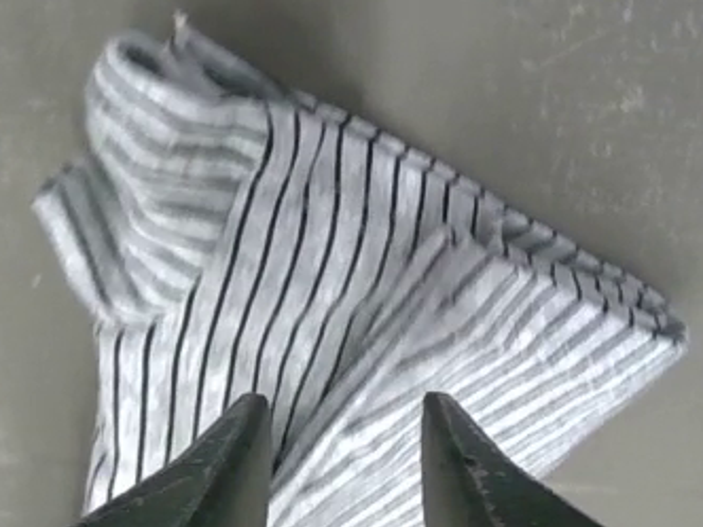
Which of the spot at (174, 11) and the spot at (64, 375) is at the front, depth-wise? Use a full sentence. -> Of the two, the spot at (174, 11) and the spot at (64, 375), the one nearest the camera is the spot at (174, 11).
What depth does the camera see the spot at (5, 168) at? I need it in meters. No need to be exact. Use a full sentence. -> The distance from the camera to the spot at (5, 168) is 0.18 m.
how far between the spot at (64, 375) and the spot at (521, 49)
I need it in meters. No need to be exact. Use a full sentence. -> The distance separating the spot at (64, 375) and the spot at (521, 49) is roughly 0.13 m.
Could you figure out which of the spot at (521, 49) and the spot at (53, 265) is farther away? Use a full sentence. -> As for the spot at (521, 49) and the spot at (53, 265), the farther away is the spot at (53, 265).
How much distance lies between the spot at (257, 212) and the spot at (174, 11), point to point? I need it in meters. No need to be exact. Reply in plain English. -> Straight-line distance, the spot at (257, 212) to the spot at (174, 11): 0.04 m.
